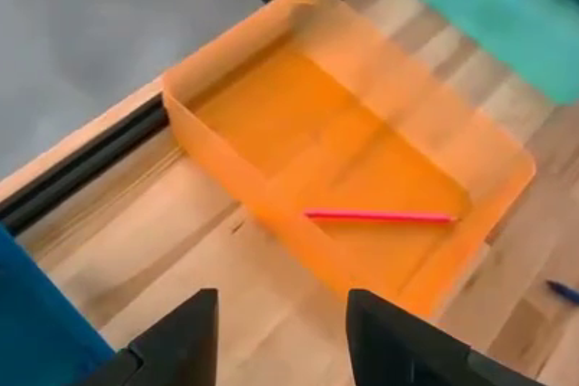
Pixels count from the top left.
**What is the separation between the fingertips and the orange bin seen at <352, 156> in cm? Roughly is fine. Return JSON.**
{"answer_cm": 35}

